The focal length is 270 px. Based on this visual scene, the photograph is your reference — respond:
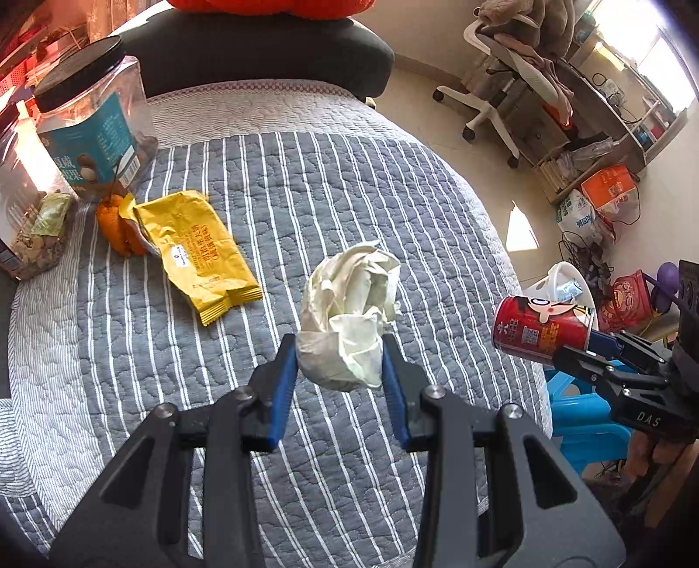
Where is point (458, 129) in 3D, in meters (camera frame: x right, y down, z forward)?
(0.579, -0.694, 1.048)

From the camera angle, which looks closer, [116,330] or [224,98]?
[116,330]

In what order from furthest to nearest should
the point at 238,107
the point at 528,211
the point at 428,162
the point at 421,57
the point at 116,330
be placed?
1. the point at 421,57
2. the point at 528,211
3. the point at 428,162
4. the point at 238,107
5. the point at 116,330

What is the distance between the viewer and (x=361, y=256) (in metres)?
0.126

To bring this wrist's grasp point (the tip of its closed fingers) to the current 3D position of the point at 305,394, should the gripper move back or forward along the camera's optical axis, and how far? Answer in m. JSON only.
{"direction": "forward", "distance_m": 0.069}

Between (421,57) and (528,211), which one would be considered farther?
(421,57)

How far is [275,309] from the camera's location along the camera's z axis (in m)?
0.221

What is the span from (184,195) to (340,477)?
0.905 ft

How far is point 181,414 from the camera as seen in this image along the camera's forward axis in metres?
0.064

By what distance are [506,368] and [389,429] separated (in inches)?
6.77

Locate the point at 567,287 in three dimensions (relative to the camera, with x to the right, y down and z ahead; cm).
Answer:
(40.2, 2.2, 34.1)

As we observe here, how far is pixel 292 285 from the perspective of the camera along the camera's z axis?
234 millimetres

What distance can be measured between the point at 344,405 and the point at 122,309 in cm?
20.7

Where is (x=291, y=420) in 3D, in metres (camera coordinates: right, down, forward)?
(-0.036, 0.114, 0.187)

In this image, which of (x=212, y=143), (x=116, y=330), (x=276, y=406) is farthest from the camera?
(x=212, y=143)

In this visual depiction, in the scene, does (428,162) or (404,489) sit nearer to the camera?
(404,489)

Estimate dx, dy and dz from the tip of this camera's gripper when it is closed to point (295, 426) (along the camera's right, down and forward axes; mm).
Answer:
(-33, 84, 55)

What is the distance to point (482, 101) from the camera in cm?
104.1

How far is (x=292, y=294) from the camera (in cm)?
23.2

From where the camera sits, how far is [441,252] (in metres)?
0.297

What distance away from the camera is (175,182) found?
8.96 inches

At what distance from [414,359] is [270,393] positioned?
0.628 ft

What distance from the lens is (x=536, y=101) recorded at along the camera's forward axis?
1.076 m

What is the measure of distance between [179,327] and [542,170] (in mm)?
1744

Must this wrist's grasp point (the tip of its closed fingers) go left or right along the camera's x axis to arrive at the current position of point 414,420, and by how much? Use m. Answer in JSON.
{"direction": "right", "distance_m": 0.022}

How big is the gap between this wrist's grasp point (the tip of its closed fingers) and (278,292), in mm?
112

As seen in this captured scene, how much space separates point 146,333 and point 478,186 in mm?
1061
